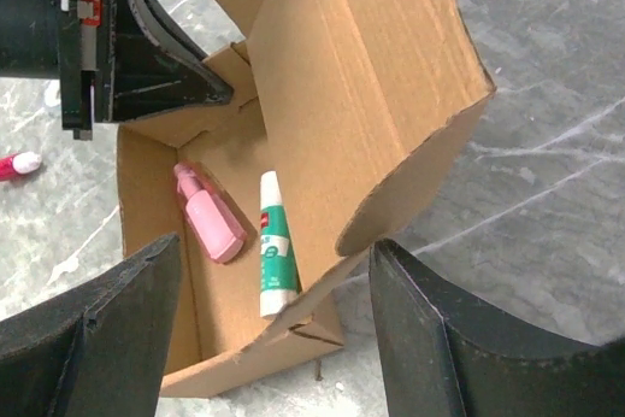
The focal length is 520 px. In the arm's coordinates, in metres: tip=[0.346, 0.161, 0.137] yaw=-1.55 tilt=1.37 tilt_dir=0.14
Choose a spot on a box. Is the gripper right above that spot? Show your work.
Box: at (355, 75)
Going straight down, the gripper lands at: (416, 329)
Gap right in the image ≈ 0.018 m (measured in the arm's xy plane; from this camera angle, the point appears left of the landing spot)
Gap up in the image ≈ 0.071 m
Image right, in the arm's axes = (cos(yaw), sin(yaw)) = (cos(-1.55), sin(-1.55)) = (0.021, -1.000)
Image up, in the arm's axes = (-sin(yaw), cos(yaw)) = (1.000, 0.021)
Move = gap right × image right + gap up × image up = 0.018 × (0.021, -1.000) + 0.071 × (1.000, 0.021) = (0.071, -0.017) m
New position = tip + move = (0.346, 0.161) + (0.071, -0.017) = (0.417, 0.144) m
Length of the move = √(0.071² + (-0.017)²) = 0.073 m
Lined up (within 0.02 m)? 0.073 ≥ 0.02, so no
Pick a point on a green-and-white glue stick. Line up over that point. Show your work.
Green-and-white glue stick: at (273, 240)
Going straight down, the gripper lands at: (416, 329)
Gap right in the image ≈ -0.066 m
Gap up in the image ≈ 0.048 m
Image right, in the arm's axes = (cos(yaw), sin(yaw)) = (cos(-1.55), sin(-1.55)) = (0.021, -1.000)
Image up, in the arm's axes = (-sin(yaw), cos(yaw)) = (1.000, 0.021)
Move = gap right × image right + gap up × image up = -0.066 × (0.021, -1.000) + 0.048 × (1.000, 0.021) = (0.047, 0.067) m
New position = tip + move = (0.346, 0.161) + (0.047, 0.067) = (0.393, 0.228) m
Length of the move = √(0.047² + 0.067²) = 0.082 m
Already lined up (within 0.02 m)? 0.082 ≥ 0.02, so no
